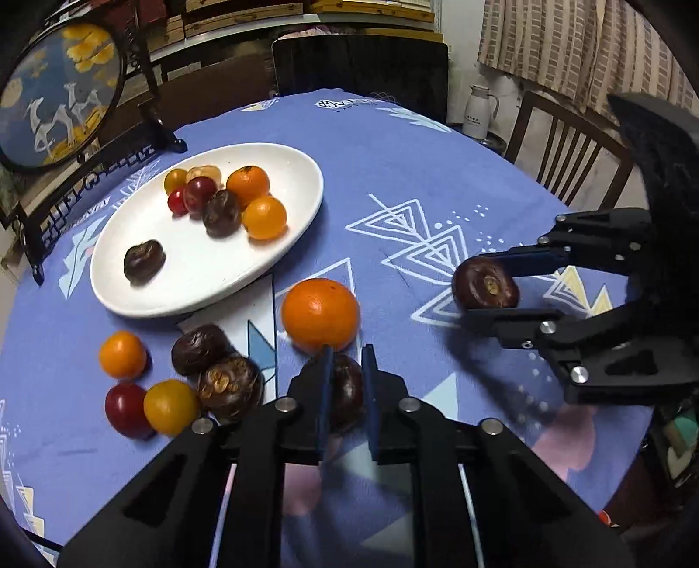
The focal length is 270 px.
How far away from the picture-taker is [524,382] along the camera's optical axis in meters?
0.139

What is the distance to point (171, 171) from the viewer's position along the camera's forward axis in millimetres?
250

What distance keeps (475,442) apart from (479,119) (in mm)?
1472

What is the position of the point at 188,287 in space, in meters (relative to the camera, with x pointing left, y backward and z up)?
(0.126, -0.190, 0.000)

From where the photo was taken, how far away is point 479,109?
39.50 inches

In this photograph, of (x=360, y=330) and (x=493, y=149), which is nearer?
(x=360, y=330)

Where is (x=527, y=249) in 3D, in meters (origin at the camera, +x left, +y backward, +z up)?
(-0.106, -0.131, 0.022)

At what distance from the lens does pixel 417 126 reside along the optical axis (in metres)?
0.373

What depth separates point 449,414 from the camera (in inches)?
5.30

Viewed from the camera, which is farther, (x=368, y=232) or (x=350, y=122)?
(x=350, y=122)

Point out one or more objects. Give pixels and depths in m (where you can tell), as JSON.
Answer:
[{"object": "white jug", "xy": [478, 109], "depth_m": 1.003}, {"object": "dark water chestnut", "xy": [347, 393]}, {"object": "wooden chair", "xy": [568, 148]}, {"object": "white oval plate", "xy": [297, 174], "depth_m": 0.260}, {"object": "large orange", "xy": [320, 314], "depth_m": 0.137}, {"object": "black stand", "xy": [60, 96]}]

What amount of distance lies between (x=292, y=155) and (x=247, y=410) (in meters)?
0.255

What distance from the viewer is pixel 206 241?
0.730 feet

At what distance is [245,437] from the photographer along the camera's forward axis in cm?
6.2

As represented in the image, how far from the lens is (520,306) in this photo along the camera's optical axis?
0.581 feet

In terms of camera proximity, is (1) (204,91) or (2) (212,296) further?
(1) (204,91)

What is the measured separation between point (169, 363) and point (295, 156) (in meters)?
0.236

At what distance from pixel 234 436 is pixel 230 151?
1.104 ft
